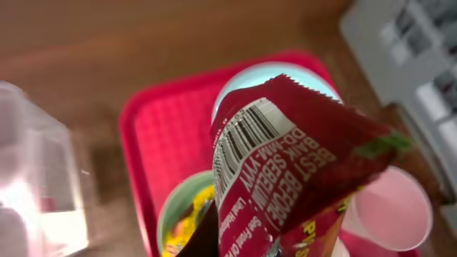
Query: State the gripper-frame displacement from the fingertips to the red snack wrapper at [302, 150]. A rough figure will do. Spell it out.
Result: Right by seventeen millimetres, then up by forty-six millimetres, then back by twenty-eight millimetres
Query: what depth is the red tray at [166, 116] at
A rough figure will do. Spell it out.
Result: Three hundred twelve millimetres
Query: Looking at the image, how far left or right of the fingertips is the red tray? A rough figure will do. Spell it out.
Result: Left by eighty-four millimetres
